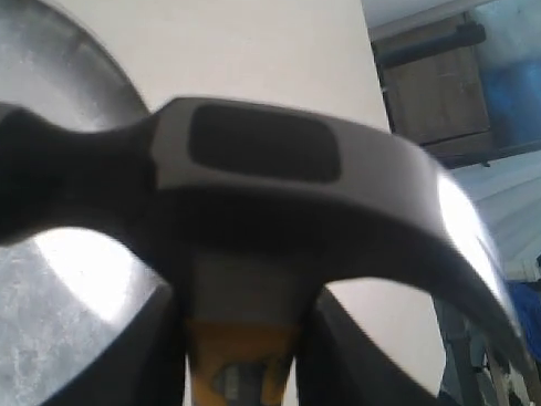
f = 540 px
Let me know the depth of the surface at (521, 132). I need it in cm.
Roughly 347.9 cm.
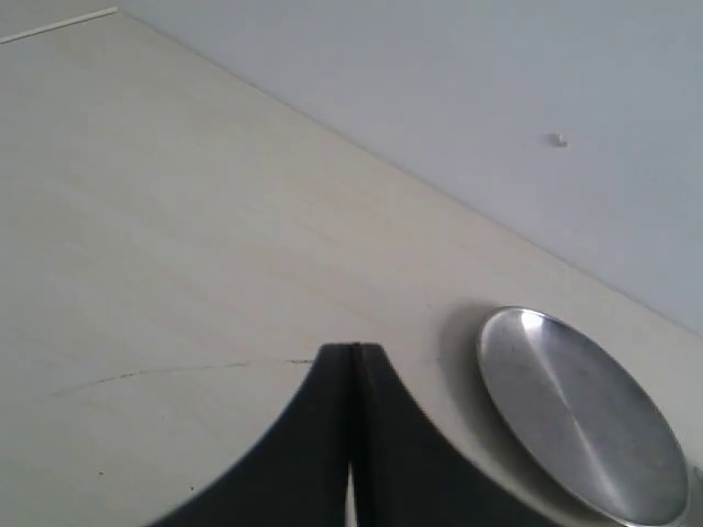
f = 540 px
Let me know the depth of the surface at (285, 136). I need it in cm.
Roughly 59.1 cm.
